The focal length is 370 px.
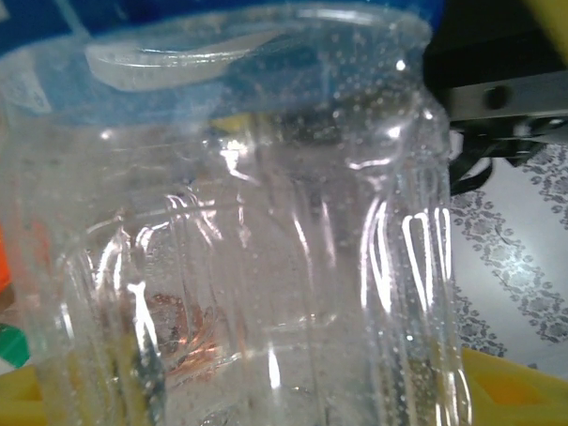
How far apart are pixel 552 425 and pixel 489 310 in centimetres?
69.5

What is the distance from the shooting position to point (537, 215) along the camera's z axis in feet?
1.88

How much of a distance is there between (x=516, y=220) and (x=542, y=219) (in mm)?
34

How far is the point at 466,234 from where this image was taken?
65.0 centimetres

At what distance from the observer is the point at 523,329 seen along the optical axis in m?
0.62

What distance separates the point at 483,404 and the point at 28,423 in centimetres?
7.3

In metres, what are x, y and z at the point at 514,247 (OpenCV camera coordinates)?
(0.376, 0.056, 0.604)

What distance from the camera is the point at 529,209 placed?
0.58 metres

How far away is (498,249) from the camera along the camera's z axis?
620mm

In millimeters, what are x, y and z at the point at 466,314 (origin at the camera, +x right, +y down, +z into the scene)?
(338, 189, 683)

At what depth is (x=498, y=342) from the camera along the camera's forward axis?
0.66 m

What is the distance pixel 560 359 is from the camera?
23.53 inches

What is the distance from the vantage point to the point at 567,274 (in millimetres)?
569

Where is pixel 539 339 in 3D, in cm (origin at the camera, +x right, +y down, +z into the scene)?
(42.6, 21.1, 61.2)

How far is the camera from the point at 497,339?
2.160 feet
